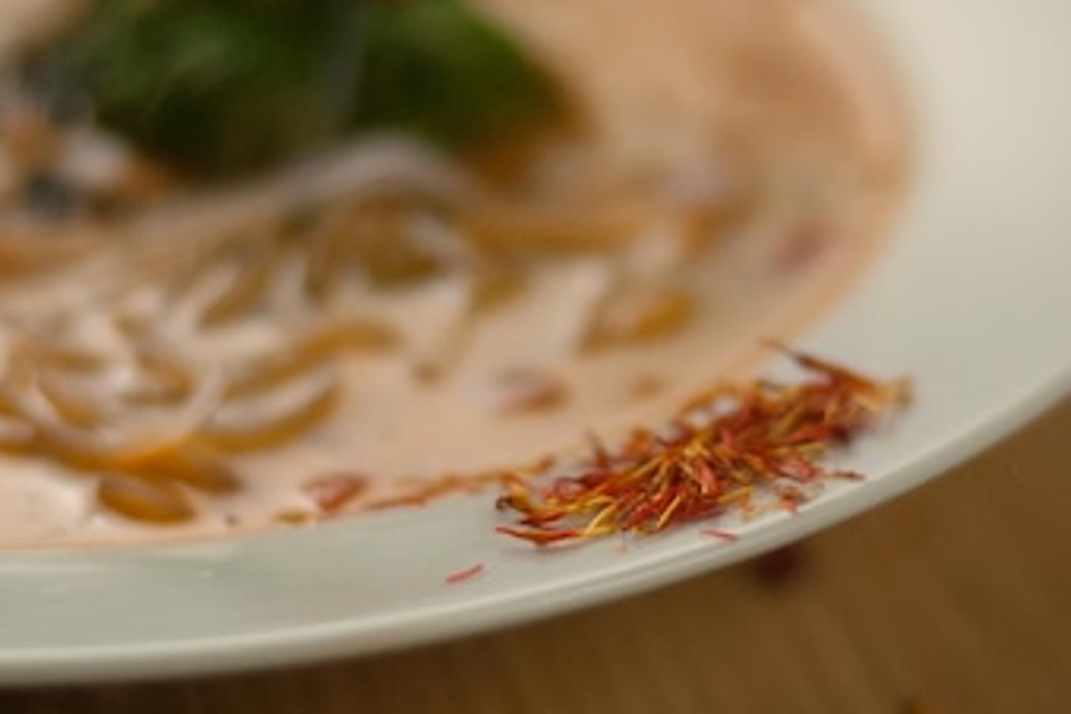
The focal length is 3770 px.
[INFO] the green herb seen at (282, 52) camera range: 0.361 m.
